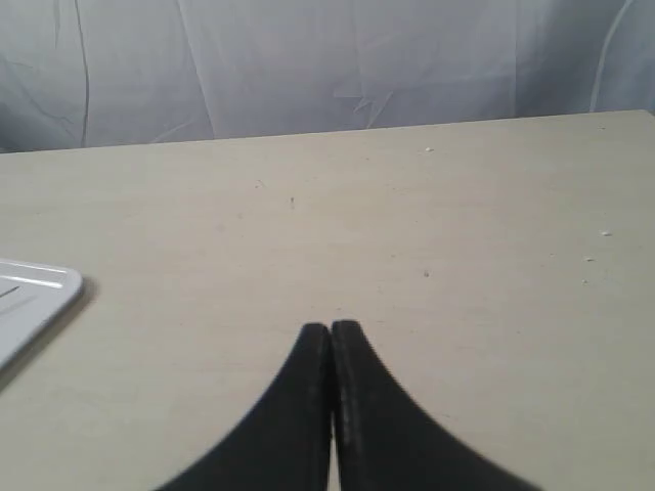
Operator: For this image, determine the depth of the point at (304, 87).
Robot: 0.762 meters
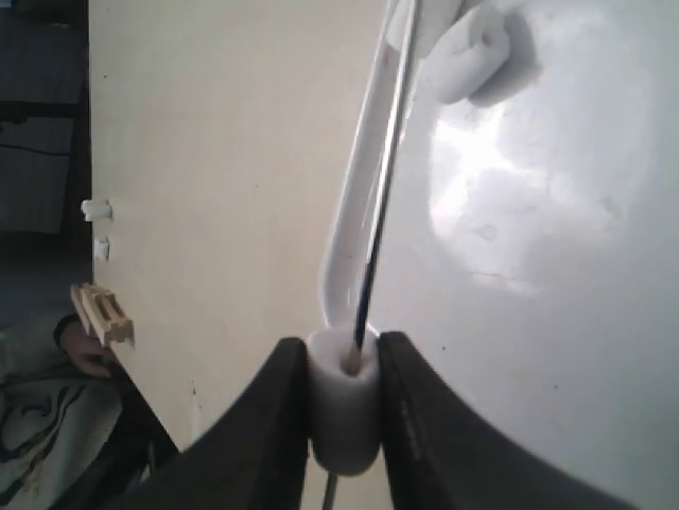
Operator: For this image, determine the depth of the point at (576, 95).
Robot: 0.150 meters
